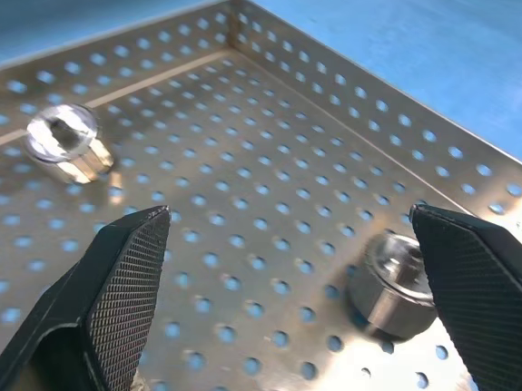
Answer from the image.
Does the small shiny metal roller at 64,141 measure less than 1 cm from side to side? no
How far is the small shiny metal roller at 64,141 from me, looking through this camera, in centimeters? Its depth is about 19.8 cm.
